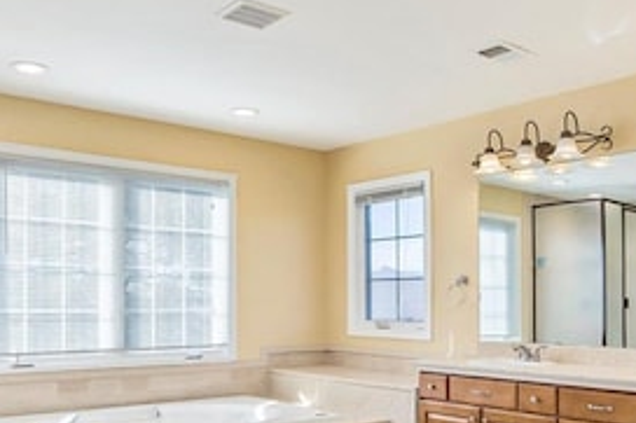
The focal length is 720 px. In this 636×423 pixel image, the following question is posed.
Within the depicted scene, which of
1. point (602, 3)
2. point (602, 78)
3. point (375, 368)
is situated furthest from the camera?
point (375, 368)

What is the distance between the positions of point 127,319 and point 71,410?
2.24 ft

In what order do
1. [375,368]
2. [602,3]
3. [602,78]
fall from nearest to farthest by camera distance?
[602,3] → [602,78] → [375,368]

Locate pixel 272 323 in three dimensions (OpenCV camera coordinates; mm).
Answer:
(-341, 858, 5373)

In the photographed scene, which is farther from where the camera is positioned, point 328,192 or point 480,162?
point 328,192

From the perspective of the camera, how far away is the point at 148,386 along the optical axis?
4.68 metres

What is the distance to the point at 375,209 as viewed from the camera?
542 centimetres

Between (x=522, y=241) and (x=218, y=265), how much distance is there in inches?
83.8

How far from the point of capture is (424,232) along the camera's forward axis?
4.97 metres

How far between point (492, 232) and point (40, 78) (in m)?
2.78

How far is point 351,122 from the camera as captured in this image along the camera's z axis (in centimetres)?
497

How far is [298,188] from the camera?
5672mm

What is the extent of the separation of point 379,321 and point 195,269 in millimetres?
1384

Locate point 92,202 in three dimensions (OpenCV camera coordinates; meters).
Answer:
(-1.43, -0.04, 4.65)

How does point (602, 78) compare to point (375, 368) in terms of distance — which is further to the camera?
point (375, 368)

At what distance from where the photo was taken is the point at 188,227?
506cm

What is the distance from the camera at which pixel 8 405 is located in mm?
4136

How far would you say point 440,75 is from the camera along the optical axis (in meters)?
3.97

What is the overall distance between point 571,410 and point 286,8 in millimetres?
2329

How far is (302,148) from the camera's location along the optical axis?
226 inches

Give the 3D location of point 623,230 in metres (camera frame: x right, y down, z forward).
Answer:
(1.69, 0.11, 3.98)

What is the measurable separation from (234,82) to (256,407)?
6.83ft

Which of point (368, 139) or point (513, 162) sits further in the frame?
point (368, 139)
